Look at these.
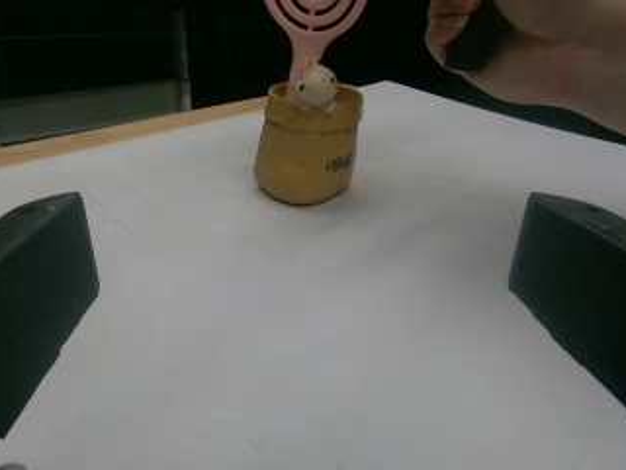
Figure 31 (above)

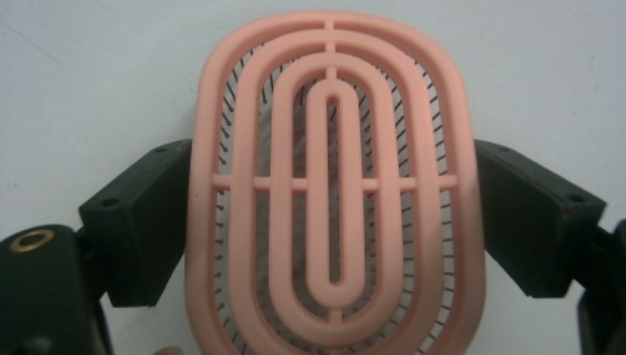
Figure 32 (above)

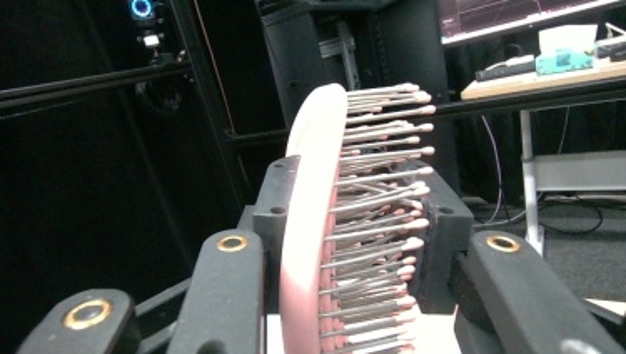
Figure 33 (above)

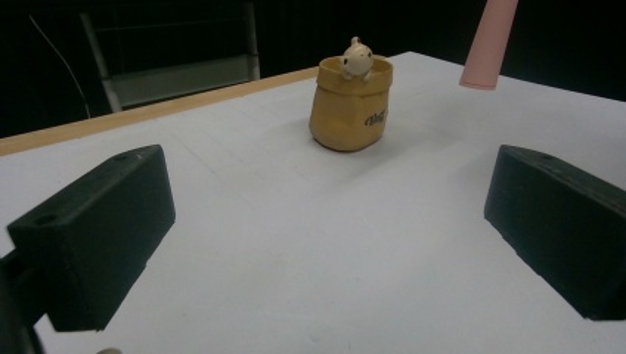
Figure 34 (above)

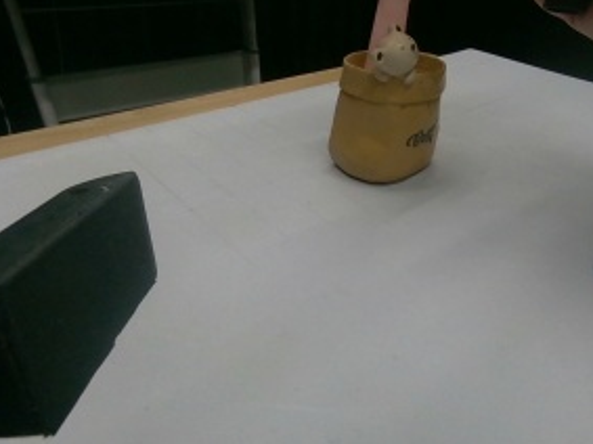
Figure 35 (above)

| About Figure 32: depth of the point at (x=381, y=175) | 8 centimetres |
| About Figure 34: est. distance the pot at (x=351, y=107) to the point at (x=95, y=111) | 161 centimetres |
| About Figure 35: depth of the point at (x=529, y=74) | 57 centimetres |
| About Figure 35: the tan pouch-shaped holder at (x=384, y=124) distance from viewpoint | 30 centimetres |
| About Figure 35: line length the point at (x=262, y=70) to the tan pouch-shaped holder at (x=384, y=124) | 173 centimetres |
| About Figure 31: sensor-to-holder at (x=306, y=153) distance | 31 centimetres |
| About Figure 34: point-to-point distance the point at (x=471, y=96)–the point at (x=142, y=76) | 159 centimetres |
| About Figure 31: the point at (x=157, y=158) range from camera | 39 centimetres |
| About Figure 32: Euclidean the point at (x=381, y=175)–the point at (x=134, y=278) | 6 centimetres |
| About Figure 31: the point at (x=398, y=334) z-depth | 23 centimetres |
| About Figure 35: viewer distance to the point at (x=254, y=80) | 189 centimetres |
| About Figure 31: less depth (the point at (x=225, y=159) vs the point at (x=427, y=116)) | The point at (x=225, y=159) |
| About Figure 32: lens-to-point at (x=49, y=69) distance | 13 centimetres |
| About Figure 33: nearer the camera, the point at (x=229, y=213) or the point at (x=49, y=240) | The point at (x=49, y=240) |
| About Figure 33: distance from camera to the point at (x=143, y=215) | 125 centimetres |
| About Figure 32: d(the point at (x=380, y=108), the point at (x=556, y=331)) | 10 centimetres |
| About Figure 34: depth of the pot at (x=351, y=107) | 30 centimetres |
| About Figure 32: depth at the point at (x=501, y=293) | 11 centimetres |
